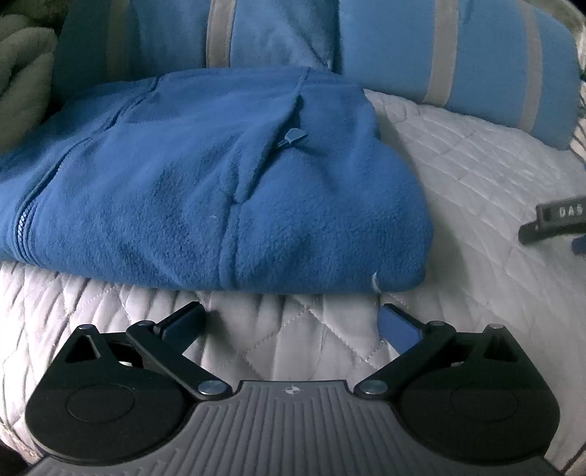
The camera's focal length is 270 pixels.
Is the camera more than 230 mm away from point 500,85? yes
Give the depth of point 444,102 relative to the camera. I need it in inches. 15.7 in
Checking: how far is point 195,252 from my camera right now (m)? 0.113 m
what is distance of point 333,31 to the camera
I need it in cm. 36.0 cm
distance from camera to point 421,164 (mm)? 233 mm
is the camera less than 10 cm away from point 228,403 yes
